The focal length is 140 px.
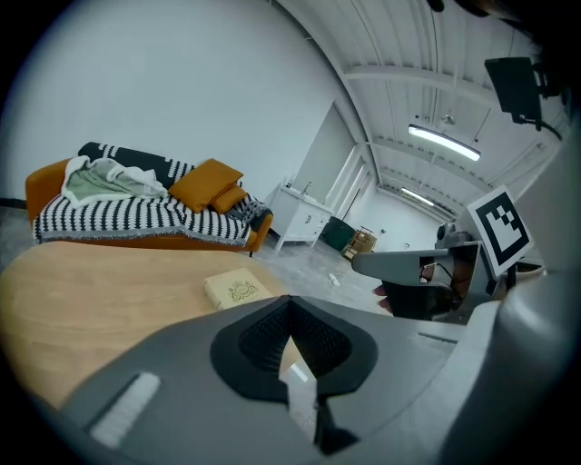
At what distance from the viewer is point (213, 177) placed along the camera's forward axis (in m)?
0.98

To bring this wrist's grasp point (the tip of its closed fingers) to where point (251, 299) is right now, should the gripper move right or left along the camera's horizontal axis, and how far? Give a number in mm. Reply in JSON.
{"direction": "left", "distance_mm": 114}

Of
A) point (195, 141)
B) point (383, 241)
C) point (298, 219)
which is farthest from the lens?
point (383, 241)

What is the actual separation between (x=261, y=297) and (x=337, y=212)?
3.88m

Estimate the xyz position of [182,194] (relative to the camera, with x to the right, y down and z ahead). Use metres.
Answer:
(-0.797, -0.250, 0.852)

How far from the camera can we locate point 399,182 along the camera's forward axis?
3.49m

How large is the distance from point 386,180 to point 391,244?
2.26 m

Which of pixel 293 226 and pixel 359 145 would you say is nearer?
pixel 293 226

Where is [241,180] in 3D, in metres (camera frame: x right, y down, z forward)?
(-0.533, -0.541, 1.446)

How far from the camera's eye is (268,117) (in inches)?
48.49

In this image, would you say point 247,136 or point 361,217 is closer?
point 247,136

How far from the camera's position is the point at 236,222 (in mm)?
1050

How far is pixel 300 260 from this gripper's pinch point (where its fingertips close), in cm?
175.5

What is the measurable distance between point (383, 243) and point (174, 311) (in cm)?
533.9

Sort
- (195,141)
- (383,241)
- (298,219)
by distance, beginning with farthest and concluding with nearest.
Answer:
(383,241) → (298,219) → (195,141)

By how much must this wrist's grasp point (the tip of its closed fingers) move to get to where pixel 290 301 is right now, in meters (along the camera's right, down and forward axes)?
(-0.008, 0.001, -0.015)

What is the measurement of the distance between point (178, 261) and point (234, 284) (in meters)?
0.22

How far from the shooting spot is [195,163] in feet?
3.42

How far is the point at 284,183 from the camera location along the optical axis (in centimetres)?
185.4

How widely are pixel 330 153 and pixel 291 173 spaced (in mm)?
1162

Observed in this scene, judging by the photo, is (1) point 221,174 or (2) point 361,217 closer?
(1) point 221,174

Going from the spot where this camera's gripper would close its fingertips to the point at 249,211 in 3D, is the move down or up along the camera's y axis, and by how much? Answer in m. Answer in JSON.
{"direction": "up", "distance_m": 0.208}

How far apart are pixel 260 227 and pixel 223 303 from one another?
2.787 ft

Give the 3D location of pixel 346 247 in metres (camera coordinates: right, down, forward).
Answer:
(1.337, 0.448, 3.081)

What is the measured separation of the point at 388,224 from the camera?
4.15 meters

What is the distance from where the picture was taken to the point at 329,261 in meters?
2.25

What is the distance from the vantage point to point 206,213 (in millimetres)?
915
